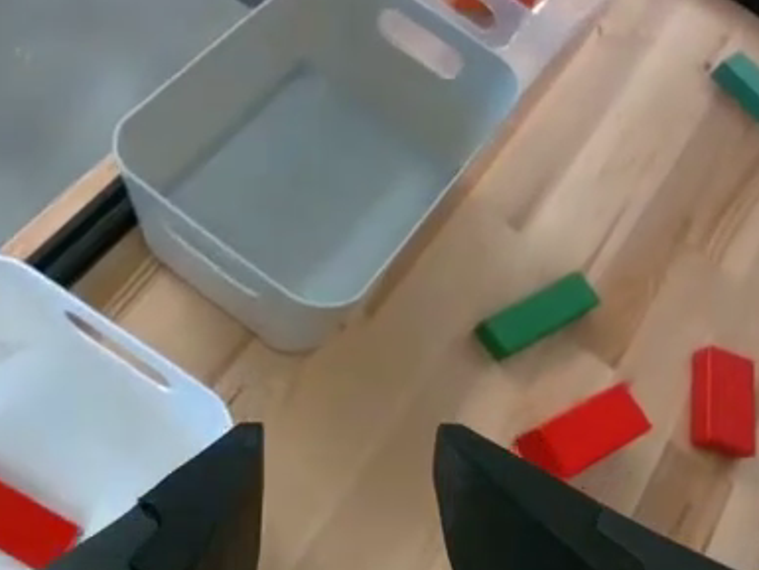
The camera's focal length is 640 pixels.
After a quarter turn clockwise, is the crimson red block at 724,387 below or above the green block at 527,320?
below

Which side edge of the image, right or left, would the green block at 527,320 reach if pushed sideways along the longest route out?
left

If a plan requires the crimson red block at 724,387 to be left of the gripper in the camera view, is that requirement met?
no

